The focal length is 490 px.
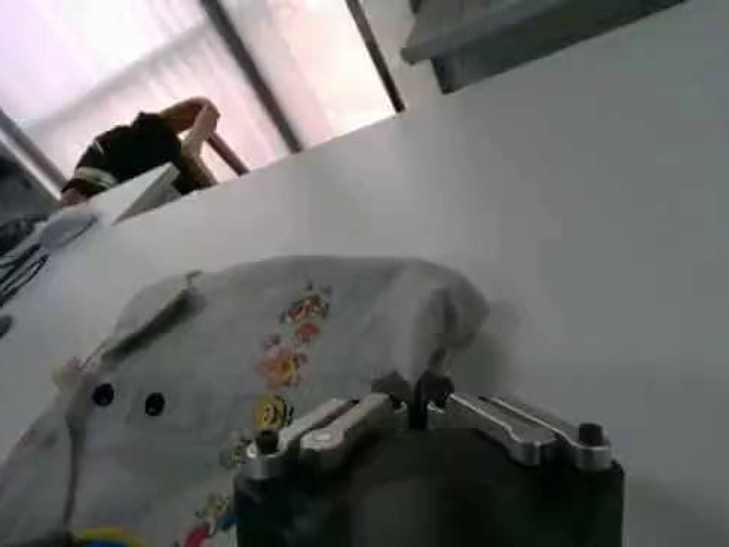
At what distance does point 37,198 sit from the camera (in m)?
2.428

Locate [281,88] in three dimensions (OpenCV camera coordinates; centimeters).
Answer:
(-30.0, -67.1, 182.5)

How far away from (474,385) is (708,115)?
0.749 feet

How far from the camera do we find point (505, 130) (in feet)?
1.308

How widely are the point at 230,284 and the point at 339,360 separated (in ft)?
0.426

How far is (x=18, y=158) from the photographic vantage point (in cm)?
234.5

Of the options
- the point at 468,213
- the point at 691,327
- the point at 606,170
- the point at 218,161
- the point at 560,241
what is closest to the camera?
the point at 691,327

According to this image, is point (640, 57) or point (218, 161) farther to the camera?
point (218, 161)

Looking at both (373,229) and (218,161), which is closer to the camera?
(373,229)

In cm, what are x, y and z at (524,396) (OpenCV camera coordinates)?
(6.8, 5.2, 20.4)

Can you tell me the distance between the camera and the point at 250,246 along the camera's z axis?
0.466 meters

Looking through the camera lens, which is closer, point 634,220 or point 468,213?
point 634,220

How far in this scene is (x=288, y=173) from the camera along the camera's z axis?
568 mm

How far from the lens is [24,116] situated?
7.391 ft

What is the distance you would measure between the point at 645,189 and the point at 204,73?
75.87 inches

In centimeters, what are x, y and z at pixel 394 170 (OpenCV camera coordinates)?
(2.7, -9.2, 44.0)

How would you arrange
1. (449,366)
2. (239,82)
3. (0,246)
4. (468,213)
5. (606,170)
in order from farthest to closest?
(239,82) → (0,246) → (468,213) → (606,170) → (449,366)

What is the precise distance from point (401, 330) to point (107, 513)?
180 mm

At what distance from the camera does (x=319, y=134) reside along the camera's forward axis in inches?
74.89

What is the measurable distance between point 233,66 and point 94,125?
0.778 metres

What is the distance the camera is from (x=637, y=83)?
0.354m

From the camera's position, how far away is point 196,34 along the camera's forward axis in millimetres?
1799

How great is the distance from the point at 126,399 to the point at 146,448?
49 millimetres
